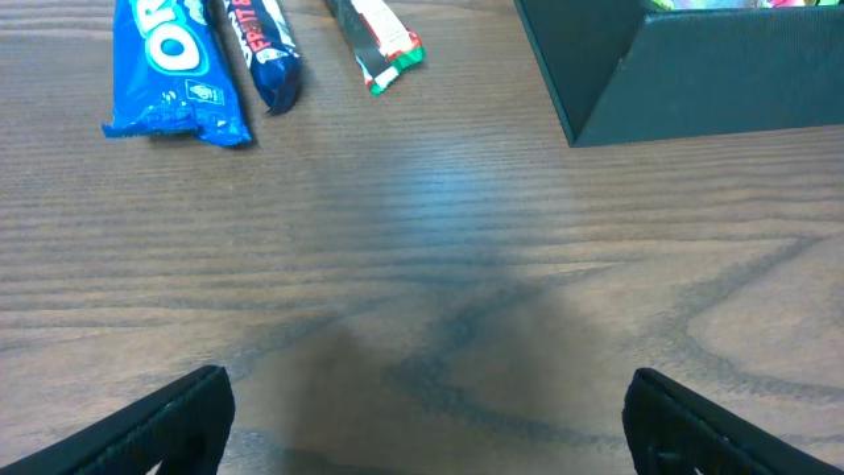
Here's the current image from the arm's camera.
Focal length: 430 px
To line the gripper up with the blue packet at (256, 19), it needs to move nine centimetres left.
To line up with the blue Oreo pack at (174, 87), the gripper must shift left.
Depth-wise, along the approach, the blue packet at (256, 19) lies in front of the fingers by eighteen centimetres.
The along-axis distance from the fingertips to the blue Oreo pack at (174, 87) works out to fourteen centimetres.
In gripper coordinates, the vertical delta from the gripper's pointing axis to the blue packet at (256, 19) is eight centimetres up.
